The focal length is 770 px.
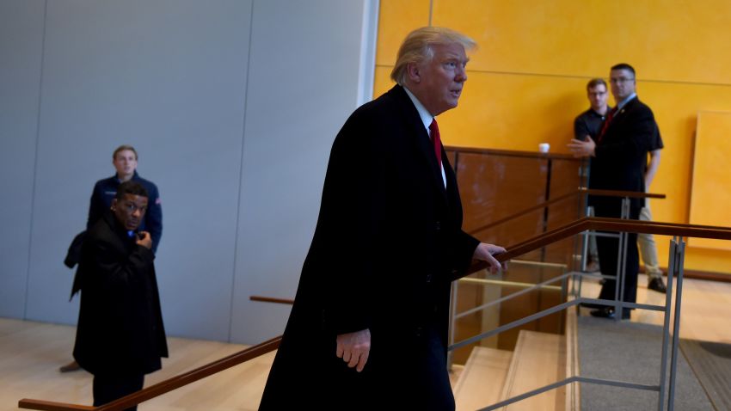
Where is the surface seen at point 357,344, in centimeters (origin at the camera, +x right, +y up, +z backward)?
(-2, -32, -177)

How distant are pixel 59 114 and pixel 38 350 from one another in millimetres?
2023

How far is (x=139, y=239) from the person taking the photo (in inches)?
137

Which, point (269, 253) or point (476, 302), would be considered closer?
point (476, 302)

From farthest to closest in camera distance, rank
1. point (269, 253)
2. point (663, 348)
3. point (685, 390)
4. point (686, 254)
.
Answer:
point (269, 253) → point (686, 254) → point (685, 390) → point (663, 348)

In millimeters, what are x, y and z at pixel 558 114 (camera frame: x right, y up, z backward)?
(1320, 620, -5281)

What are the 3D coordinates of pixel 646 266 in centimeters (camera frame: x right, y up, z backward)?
(180, -39, -495)

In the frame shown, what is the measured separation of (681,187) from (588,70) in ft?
3.27

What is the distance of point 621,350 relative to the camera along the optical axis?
3.83 m

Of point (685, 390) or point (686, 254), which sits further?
point (686, 254)

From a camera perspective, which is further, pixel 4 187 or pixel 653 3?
pixel 4 187

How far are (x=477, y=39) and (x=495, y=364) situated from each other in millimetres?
2292

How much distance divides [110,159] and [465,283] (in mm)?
3328

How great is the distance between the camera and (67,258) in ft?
17.0

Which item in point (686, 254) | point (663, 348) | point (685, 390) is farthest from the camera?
point (686, 254)

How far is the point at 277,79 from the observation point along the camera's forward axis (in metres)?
6.12

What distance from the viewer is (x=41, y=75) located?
658 centimetres

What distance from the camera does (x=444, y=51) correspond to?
1918mm

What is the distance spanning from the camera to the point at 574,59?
208 inches

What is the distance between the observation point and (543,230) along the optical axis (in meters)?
4.61

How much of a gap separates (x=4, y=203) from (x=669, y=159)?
17.6ft

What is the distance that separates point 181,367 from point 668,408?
3.95 meters

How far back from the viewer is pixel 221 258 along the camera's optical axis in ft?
20.8
